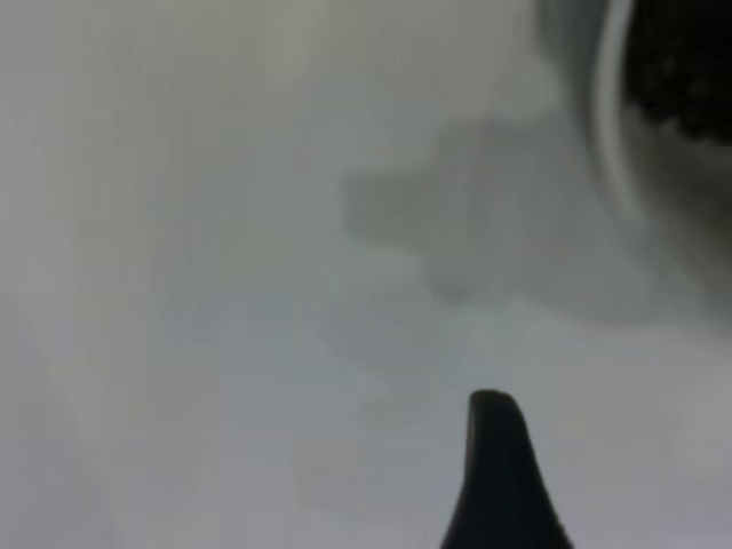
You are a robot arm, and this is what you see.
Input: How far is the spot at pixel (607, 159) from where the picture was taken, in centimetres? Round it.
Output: 20 centimetres.
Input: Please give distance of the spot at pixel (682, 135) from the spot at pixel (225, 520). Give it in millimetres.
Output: 253 millimetres.
